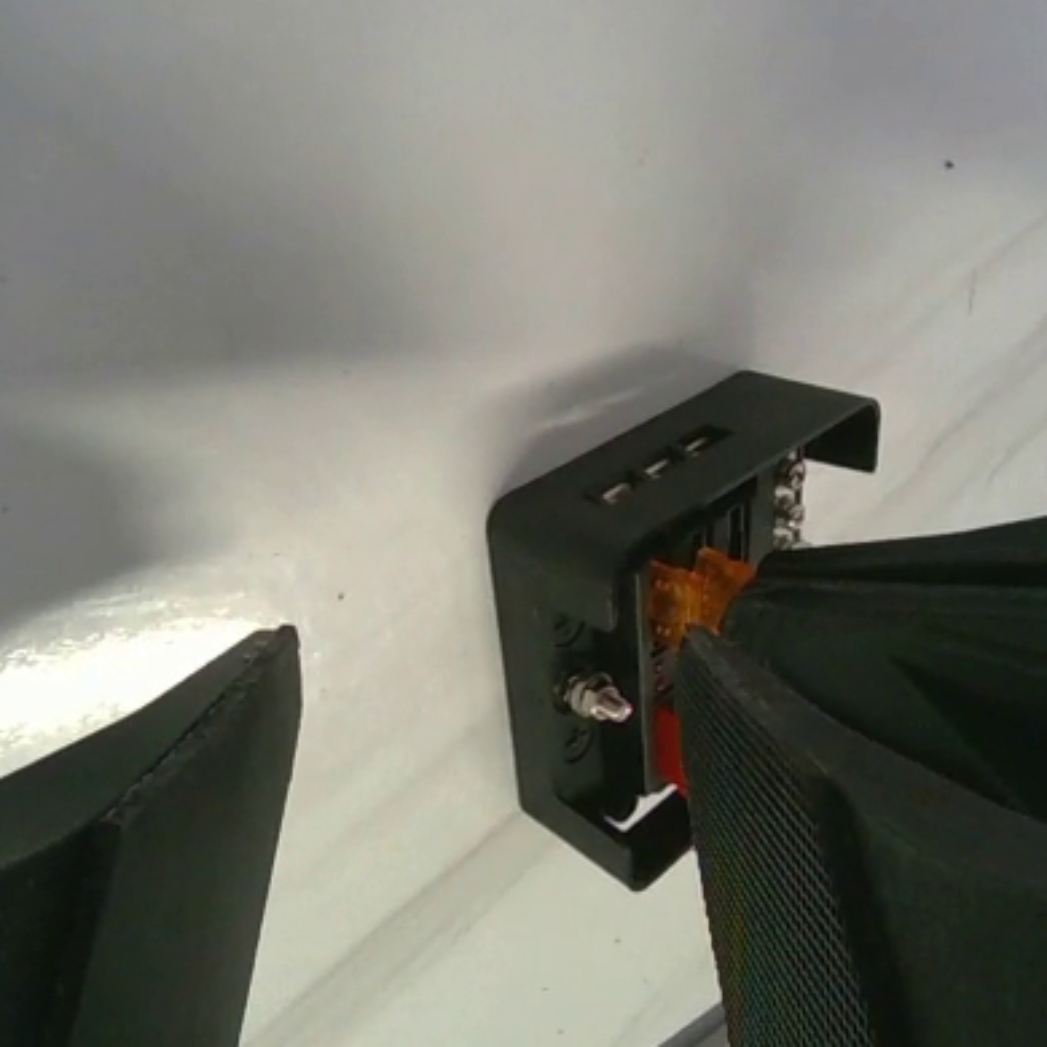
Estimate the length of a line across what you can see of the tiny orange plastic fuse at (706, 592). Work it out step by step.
Real size ≈ 2.0 cm
Opposite edges: (647, 609), (748, 581)
Size in the image = √((748 − 647)² + (609 − 581)²) = 105 px
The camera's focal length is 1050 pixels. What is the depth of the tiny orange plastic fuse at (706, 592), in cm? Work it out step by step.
Depth = focal length × real size ÷ size in the image = 1050 × 2.0 ÷ 105 = 20.0 cm
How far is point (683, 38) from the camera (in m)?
0.198
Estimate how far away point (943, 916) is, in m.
0.063
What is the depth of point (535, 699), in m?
0.213
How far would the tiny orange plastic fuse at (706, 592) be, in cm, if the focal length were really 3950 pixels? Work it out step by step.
Depth = focal length × real size ÷ size in the image = 3950 × 2.0 ÷ 105 = 75.2 cm
